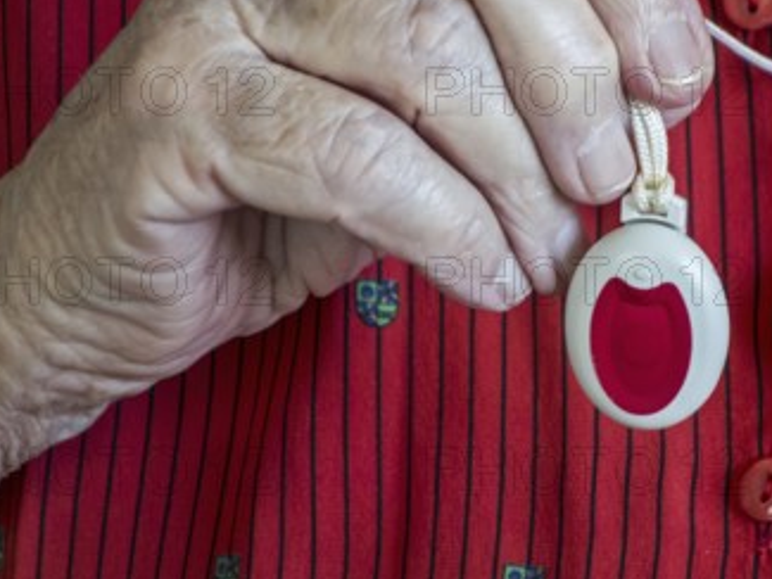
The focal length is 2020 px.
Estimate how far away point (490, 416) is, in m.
0.422
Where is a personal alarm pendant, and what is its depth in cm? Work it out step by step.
Position in the image: (647, 302)
Edges: (644, 428), (649, 105)
Size in the image = √((649 - 644)² + (428 - 105)²) = 323 px
Real size ≈ 5.7 cm
Distance from the camera = focal length · real size / size in the image = 2020 · 5.7 / 323 = 35.6 cm
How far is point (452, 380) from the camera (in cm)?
42.5
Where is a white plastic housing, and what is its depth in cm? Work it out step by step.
Position in the image: (649, 271)
Edges: (637, 219), (668, 425)
Size in the image = √((668 - 637)² + (425 - 219)²) = 208 px
Real size ≈ 3.7 cm
Distance from the camera = focal length · real size / size in the image = 2020 · 3.7 / 208 = 35.9 cm
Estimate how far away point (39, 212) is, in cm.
37.8
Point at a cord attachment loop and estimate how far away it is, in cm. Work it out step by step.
Position in the image: (652, 160)
Edges: (644, 103), (656, 214)
Size in the image = √((656 - 644)² + (214 - 103)²) = 112 px
Real size ≈ 2.0 cm
Distance from the camera = focal length · real size / size in the image = 2020 · 2.0 / 112 = 36.1 cm
